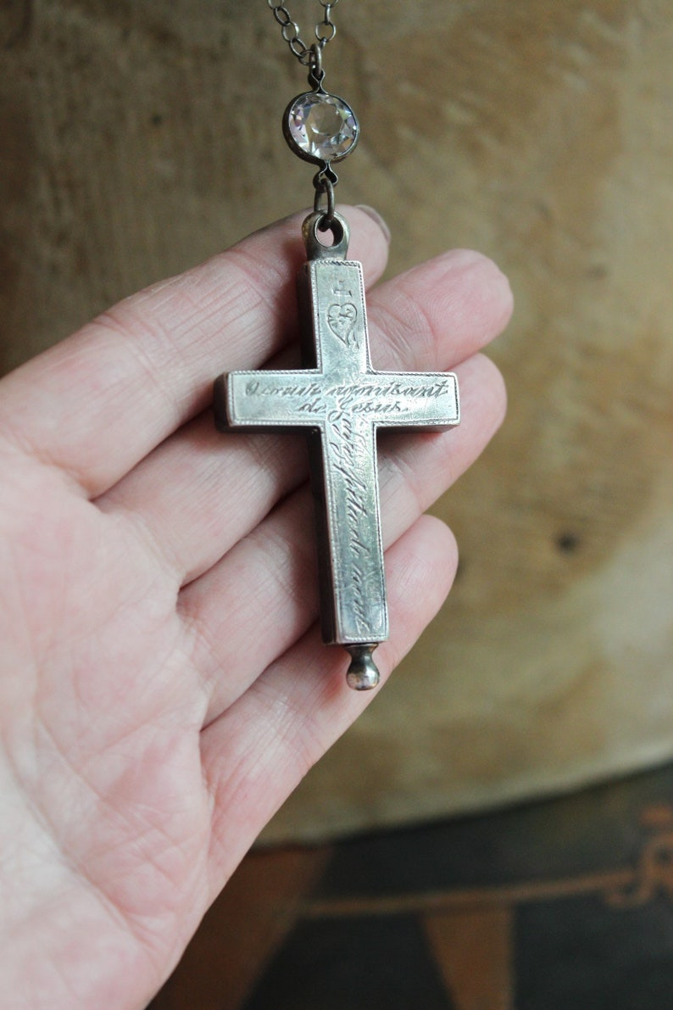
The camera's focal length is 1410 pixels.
Operator: How much distance separates the camera from the cross pendant? Reply in plain English.
Robot: The cross pendant sits 20.6 centimeters from the camera.
Operator: I want the one farther from the camera, the surface at column 30, row 674 or the surface at column 603, row 597. Reply in plain English.
Robot: Checking the surface at column 30, row 674 against the surface at column 603, row 597, the farther from the camera turns out to be the surface at column 603, row 597.
Operator: Give me the range from the camera to the round bezel setting. Reply in plain English.
Robot: From the look of it, the round bezel setting is 21.0 centimeters from the camera.
Operator: Answer this for the image: the surface at column 529, row 534 closer to the camera than the surface at column 224, row 563?
Robot: nope
